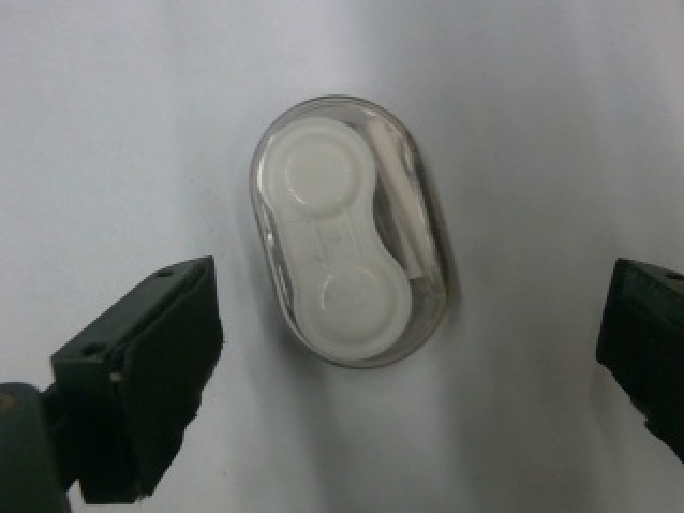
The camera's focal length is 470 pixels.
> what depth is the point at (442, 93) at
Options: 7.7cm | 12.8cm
12.8cm
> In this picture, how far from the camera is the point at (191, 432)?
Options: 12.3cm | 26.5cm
12.3cm
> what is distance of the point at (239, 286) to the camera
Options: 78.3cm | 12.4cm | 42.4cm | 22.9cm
12.4cm
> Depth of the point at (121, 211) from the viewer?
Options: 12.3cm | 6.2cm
12.3cm
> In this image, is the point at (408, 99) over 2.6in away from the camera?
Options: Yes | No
Yes
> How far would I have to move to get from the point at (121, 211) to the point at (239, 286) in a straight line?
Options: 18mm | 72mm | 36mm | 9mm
36mm
